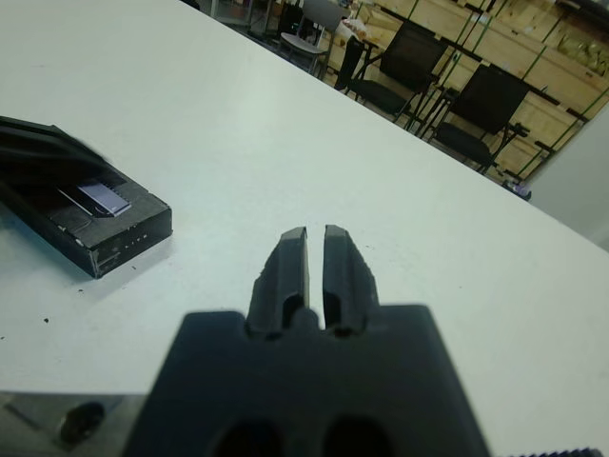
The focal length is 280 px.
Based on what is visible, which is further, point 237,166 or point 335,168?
point 335,168

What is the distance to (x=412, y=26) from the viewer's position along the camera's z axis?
6.900ft

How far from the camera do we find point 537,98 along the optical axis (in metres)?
1.951

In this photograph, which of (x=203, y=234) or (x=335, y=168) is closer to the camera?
(x=203, y=234)

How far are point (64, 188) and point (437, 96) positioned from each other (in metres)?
2.541

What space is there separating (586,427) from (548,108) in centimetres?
248.9

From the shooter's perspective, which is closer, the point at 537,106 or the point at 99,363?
the point at 99,363

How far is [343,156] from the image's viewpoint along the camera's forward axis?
1.282ft

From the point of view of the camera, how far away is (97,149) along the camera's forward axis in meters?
0.232

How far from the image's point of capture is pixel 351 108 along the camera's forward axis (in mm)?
545

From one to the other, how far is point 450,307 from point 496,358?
0.051m

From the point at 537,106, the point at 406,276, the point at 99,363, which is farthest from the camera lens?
the point at 537,106

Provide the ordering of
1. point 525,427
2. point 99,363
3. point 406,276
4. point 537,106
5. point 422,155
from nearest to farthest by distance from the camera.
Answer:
1. point 99,363
2. point 525,427
3. point 406,276
4. point 422,155
5. point 537,106

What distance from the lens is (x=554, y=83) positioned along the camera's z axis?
1.869 meters

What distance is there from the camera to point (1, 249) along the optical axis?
0.151 meters

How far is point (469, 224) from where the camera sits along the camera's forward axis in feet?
1.262

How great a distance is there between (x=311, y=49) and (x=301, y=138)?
2.171 meters

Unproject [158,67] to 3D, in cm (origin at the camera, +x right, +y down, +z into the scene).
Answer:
(-21.3, -24.2, 38.2)

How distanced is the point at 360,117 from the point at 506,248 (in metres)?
0.332

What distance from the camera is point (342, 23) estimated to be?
2.165m

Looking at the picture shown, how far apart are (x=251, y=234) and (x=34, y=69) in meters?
0.300

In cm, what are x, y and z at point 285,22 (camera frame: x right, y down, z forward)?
(-31.0, -243.4, 307.9)

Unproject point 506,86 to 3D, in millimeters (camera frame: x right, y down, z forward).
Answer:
(1300, -1068, 1886)
